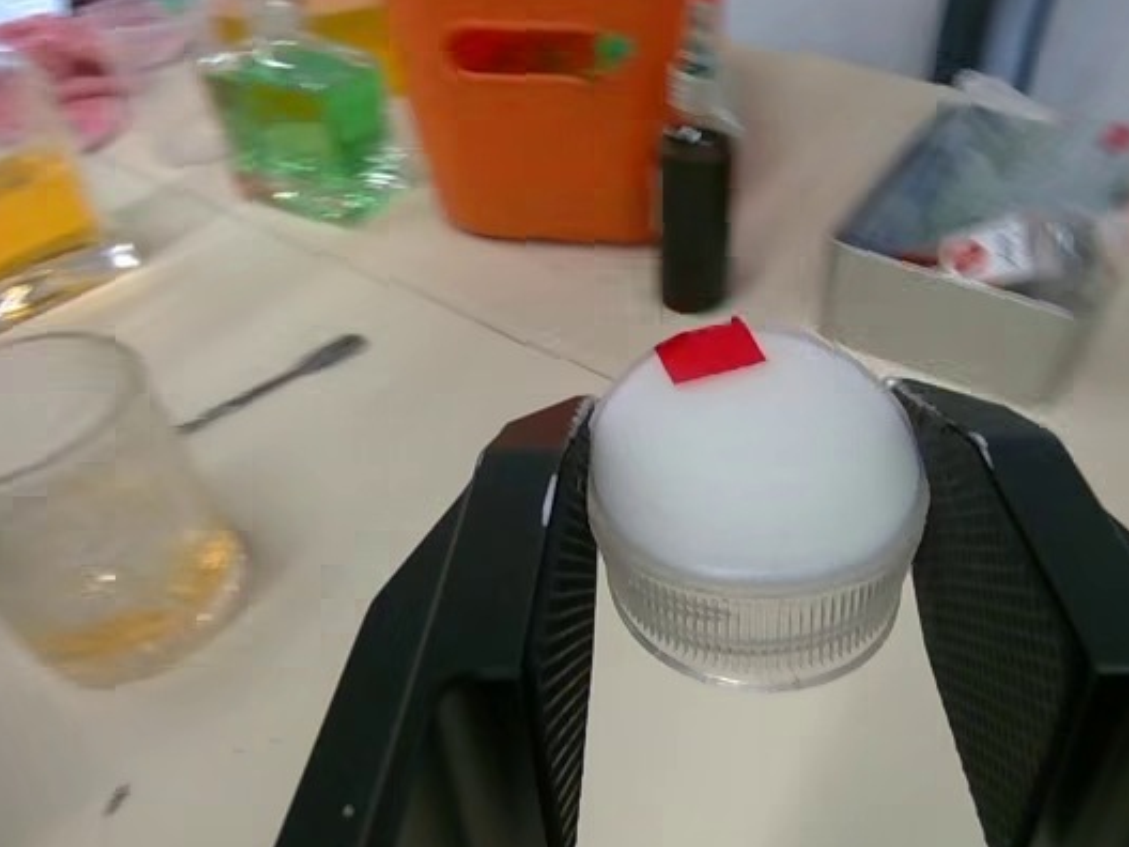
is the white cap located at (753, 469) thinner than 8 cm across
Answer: Yes
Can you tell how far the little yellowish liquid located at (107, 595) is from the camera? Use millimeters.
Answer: Approximately 253 mm
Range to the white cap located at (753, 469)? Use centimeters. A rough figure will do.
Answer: Approximately 8 cm
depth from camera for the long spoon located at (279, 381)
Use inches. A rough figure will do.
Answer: Approximately 15 in
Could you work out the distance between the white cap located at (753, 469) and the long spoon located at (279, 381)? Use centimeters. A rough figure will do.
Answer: Approximately 36 cm
